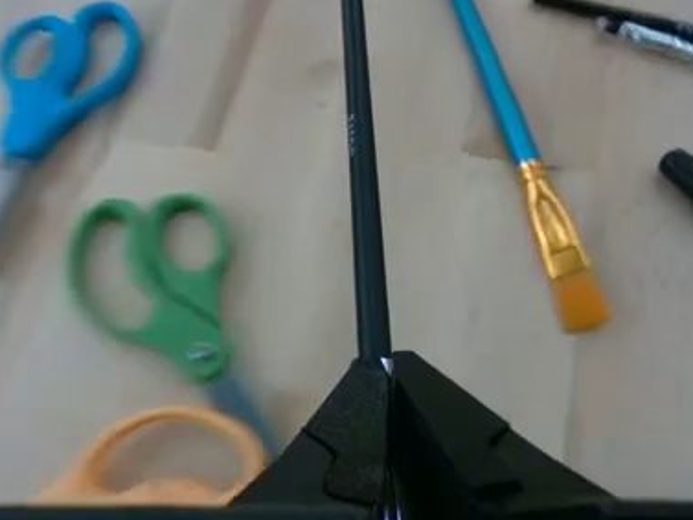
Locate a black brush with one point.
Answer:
(361,195)

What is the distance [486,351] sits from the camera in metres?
0.180

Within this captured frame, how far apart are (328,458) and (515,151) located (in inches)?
6.25

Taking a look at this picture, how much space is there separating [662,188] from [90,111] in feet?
0.682

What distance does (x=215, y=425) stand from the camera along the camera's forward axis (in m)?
0.171

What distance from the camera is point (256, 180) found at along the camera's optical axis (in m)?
0.211

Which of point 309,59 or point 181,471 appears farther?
point 309,59

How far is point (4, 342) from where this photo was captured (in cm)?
19.3

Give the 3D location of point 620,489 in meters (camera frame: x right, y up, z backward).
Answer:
(0.074, -0.062, -0.162)

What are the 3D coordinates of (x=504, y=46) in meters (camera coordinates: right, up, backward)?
(0.059, 0.080, -0.226)

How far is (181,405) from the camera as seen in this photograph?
18.1cm

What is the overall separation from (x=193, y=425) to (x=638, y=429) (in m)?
0.128

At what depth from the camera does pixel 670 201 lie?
19.5 cm

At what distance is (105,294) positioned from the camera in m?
0.198

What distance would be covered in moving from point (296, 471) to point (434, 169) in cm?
15.7

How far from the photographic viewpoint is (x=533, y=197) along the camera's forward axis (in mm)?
196

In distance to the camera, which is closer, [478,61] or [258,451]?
[258,451]

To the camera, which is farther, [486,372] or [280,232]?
[280,232]
